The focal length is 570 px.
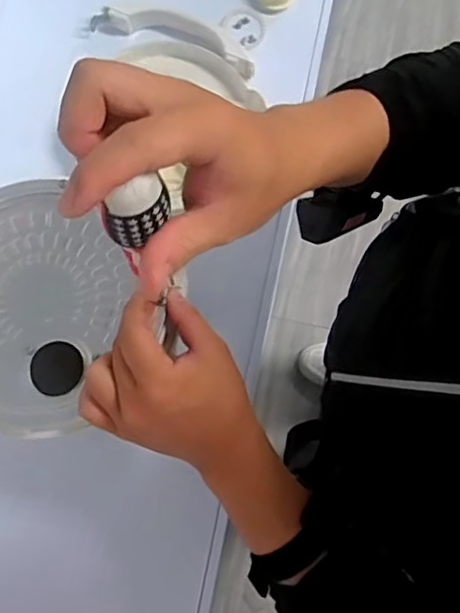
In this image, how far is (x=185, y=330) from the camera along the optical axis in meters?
0.42

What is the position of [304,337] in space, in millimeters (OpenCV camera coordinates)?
(215, 91, 1638)

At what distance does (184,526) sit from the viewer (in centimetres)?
70.1

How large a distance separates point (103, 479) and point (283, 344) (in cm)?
98.7

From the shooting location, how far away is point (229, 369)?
0.41 m

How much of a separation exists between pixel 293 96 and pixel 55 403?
616 millimetres

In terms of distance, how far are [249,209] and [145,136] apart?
0.242 ft

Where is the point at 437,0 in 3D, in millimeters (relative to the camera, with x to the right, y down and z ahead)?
(697, -1027, 1840)

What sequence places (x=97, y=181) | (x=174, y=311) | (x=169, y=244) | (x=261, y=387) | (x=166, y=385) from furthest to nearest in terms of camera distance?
(x=261, y=387) > (x=174, y=311) > (x=166, y=385) > (x=169, y=244) > (x=97, y=181)

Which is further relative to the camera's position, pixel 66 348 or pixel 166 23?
pixel 166 23

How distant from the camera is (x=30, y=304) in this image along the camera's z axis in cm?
44.9

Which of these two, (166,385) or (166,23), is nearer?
(166,385)

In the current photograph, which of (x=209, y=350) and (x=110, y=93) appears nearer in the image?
(x=110, y=93)

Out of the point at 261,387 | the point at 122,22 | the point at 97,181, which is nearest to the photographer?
the point at 97,181

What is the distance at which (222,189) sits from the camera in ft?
0.91

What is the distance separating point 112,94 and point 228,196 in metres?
0.07

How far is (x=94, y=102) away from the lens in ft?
0.83

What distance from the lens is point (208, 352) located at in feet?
1.34

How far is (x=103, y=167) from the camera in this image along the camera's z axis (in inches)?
9.26

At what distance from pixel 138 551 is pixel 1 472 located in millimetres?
180

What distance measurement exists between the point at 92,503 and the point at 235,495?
0.32m

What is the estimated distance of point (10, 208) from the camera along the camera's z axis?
46.1cm

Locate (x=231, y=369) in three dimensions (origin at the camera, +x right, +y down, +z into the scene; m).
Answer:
(0.002, 0.045, 0.413)
